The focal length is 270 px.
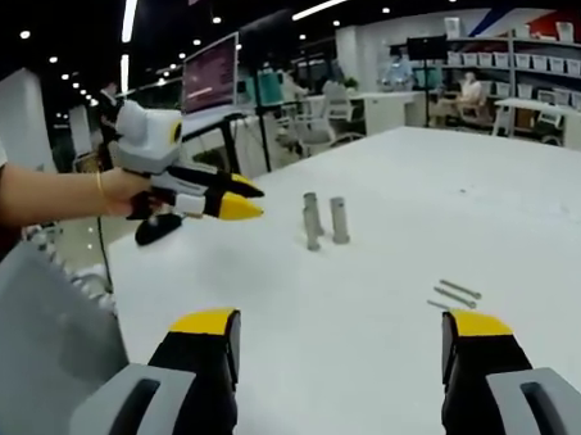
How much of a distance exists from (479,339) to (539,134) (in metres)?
4.899

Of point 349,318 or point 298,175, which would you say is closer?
point 349,318

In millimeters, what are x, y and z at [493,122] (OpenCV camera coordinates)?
(3289, -1529, 3355)

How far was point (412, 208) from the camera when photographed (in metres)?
0.429

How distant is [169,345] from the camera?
4.37 inches

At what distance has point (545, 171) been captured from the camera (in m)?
0.442

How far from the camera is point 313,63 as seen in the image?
223.18 inches

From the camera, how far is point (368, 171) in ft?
2.074

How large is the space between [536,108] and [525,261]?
117.58 inches

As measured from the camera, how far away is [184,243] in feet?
1.512

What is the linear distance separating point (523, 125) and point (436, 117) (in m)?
1.639

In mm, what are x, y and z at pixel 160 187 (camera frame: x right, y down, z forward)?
(-143, -29, 273)

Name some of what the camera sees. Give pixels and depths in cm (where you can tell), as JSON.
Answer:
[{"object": "table", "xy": [577, 266]}, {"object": "cotter pins", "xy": [454, 297], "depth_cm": 24.1}]

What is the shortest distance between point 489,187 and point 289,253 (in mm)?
413

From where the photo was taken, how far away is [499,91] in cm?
344.7

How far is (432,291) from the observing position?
0.258 m

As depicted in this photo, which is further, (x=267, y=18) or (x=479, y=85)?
(x=479, y=85)

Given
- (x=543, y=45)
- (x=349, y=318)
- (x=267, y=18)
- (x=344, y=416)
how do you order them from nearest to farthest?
1. (x=344, y=416)
2. (x=349, y=318)
3. (x=267, y=18)
4. (x=543, y=45)
